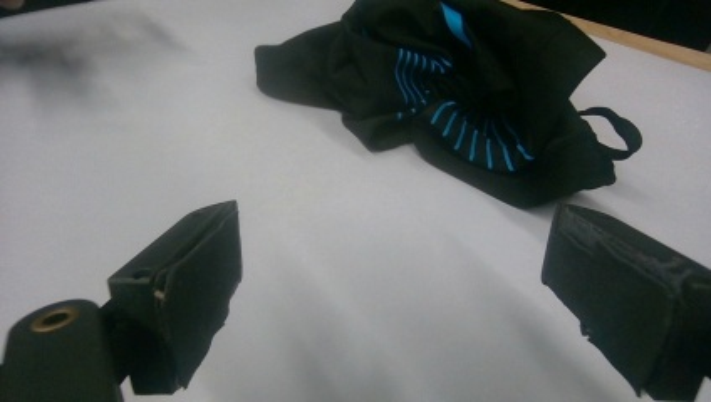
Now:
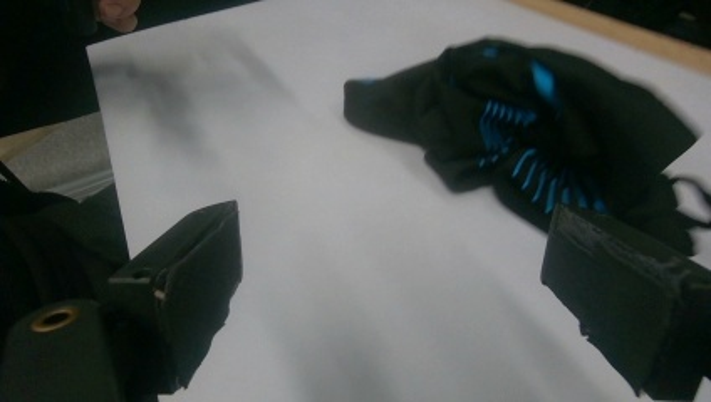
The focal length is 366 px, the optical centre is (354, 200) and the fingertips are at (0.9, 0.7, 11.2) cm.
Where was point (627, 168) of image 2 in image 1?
[540, 97]
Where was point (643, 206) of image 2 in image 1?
[561, 137]
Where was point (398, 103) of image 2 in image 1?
[311, 62]
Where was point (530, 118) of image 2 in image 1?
[446, 63]
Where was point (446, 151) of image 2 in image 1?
[363, 107]
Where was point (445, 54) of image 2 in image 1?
[354, 4]
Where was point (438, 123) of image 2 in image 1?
[352, 77]
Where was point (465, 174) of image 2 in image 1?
[384, 130]
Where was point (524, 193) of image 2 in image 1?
[445, 140]
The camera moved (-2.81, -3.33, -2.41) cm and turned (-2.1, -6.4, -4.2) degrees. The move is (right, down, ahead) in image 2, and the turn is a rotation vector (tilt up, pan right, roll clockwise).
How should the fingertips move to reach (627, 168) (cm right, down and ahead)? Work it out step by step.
In image 1: (540, 97)
Lens distortion: small
With the camera's turn undone = (540, 97) rotated by (2.1, 6.4, 4.2) degrees = (606, 91)
Parallax in y = 91 - 168 = -77 px
Pixels from centre = 91 - 200 = -109 px
Depth = (focal length × move down - pixels from centre × move ahead) / parallax = (366 × (-3.33) - (-109) × (-2.41)) / (-77) = (-1218.78 - 262.69) / (-77) = -1481.47 / (-77) = 19.2 cm
Right of the camera ≈ 14.5 cm
Down from the camera ≈ -1.7 cm
From the fingertips = (right, down, depth) - fingertips = (14.5, -1.7, 19.2) - (0.9, 0.7, 11.2) = (13.6, -2.4, 8.0) cm
Between the fingers? no
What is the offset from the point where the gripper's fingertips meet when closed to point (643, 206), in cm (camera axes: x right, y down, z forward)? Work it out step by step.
In image 1: (561, 137)
Lens distortion: small
With the camera's turn undone = (561, 137) rotated by (2.1, 6.4, 4.2) degrees = (626, 136)
Parallax in y = 136 - 206 = -70 px
Pixels from centre = 136 - 200 = -64 px
Depth = (focal length × move down - pixels from centre × move ahead) / parallax = (366 × (-3.33) - (-64) × (-2.41)) / (-70) = (-1218.78 - 154.24) / (-70) = -1373.02 / (-70) = 19.6 cm
Right of the camera = (x - centre x) × depth / focal length = (643 - 354) × 19.6 / 366 = 15.5 cm
Down from the camera = (y - centre y) × depth / focal length = (206 - 200) × 19.6 / 366 = 0.3 cm
From the fingertips = (right, down, depth) - fingertips = (15.5, 0.3, 19.6) - (0.9, 0.7, 11.2) = (14.6, -0.4, 8.4) cm
Between the fingers? no
